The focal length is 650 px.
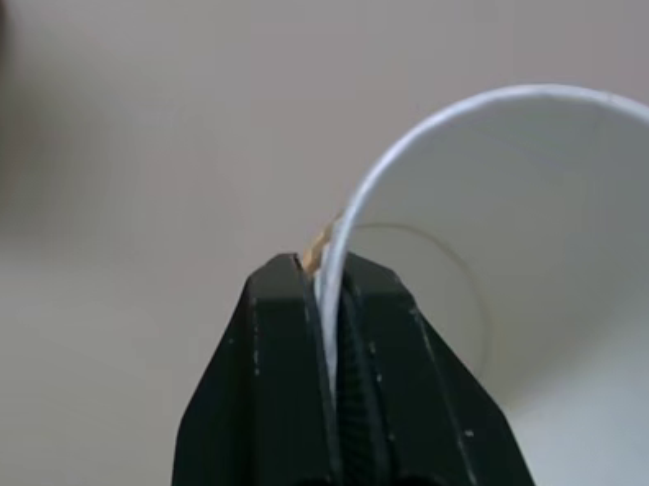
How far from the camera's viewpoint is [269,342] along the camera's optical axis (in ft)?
0.224

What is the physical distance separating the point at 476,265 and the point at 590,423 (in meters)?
0.038

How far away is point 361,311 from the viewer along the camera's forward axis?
0.073m

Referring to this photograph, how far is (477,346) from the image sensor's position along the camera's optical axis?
0.516 ft

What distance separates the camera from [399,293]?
0.076 metres

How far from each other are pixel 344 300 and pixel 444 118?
1.03 inches

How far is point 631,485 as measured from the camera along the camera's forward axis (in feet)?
0.406

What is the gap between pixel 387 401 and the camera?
0.065 meters

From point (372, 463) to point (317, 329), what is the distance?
15mm

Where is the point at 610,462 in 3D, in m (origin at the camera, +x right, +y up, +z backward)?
(0.052, -0.040, -0.129)

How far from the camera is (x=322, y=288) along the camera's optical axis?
0.078 metres

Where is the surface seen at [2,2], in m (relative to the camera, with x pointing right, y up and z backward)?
(-0.117, 0.088, -0.219)

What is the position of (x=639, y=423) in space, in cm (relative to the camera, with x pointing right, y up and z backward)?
(5.7, -3.2, -12.7)

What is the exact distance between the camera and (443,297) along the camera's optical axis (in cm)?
15.2

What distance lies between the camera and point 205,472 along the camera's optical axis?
0.061 metres
